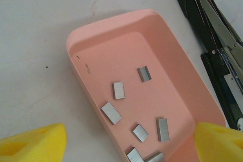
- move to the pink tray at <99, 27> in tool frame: Left by 1.3 in, up by 1.6 in, forward by 4.2 in
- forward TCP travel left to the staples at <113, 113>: 2.8 in
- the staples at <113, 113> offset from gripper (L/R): Left by 0.7 in
